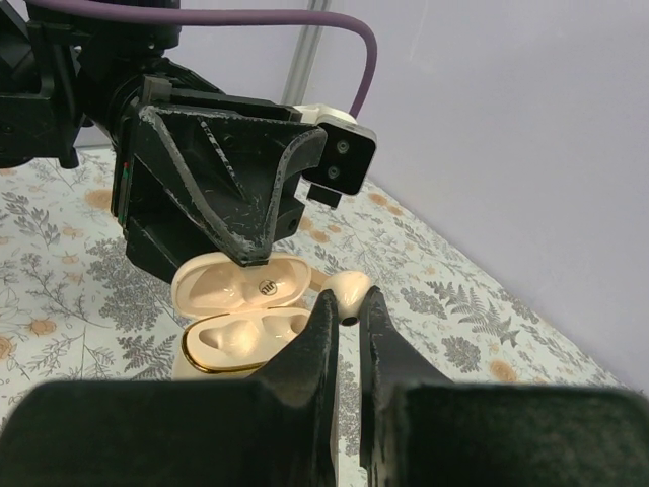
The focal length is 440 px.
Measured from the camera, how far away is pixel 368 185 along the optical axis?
0.85m

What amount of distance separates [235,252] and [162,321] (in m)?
0.35

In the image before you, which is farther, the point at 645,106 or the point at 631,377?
the point at 631,377

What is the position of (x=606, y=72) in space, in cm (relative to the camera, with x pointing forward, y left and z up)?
(55.2, -37.1, 22.5)

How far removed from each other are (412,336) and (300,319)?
0.42m

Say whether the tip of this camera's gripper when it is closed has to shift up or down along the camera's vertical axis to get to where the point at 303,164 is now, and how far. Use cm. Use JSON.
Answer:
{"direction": "up", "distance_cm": 6.2}

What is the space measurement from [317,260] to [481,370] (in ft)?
0.86

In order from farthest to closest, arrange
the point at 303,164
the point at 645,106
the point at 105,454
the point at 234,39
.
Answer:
the point at 234,39
the point at 645,106
the point at 303,164
the point at 105,454

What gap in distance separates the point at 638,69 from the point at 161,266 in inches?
24.38

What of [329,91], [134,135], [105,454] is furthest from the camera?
[329,91]

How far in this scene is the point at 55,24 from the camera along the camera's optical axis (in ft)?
0.75

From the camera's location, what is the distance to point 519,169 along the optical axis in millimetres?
662

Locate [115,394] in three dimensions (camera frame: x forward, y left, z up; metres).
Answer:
(0.035, 0.016, -0.012)

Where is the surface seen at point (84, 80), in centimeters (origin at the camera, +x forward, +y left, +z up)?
(25.7, 13.6, 9.2)

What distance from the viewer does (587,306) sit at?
0.64 meters

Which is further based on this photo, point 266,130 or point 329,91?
point 329,91

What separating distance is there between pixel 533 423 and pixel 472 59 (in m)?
0.74

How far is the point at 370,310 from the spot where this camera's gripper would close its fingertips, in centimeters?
2.9

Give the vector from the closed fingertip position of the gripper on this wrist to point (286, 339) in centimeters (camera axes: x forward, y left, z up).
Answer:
(0.5, 2.2, -1.4)

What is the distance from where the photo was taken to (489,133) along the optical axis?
2.243ft

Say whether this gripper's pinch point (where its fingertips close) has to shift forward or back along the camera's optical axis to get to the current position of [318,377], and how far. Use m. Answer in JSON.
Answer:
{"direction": "back", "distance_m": 0.071}

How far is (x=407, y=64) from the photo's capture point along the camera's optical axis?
757 mm

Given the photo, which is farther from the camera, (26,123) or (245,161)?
(26,123)

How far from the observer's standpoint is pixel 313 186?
0.29 meters

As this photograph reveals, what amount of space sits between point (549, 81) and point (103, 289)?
0.63 meters

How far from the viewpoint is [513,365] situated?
1.875 ft

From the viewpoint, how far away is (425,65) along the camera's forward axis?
73.2 cm
